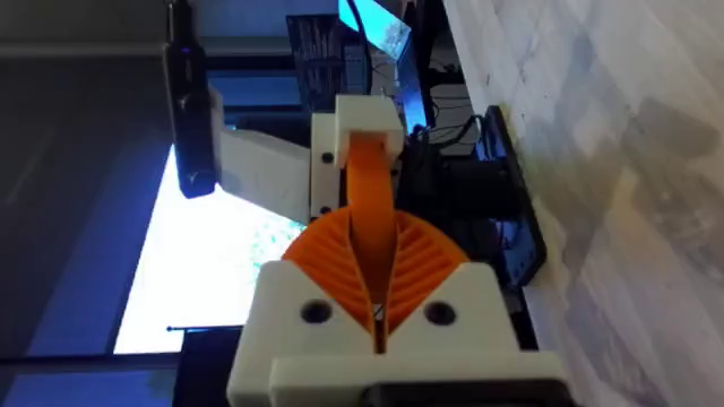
**Question:** i need the depth for the point at (610, 334)
Report lengths in m. Number only.
**Answer:** 0.28

**Question:** I wonder if the point at (549, 97) is further away from the camera than the point at (232, 45). Yes or no?
**Answer:** No.

**Question:** In terms of distance to the camera, which is greater: the point at (239, 293) or the point at (263, 36)?
**Answer:** point at (263, 36)

**Question:** the depth at the point at (234, 224) in m? Number only.
**Answer:** 2.49

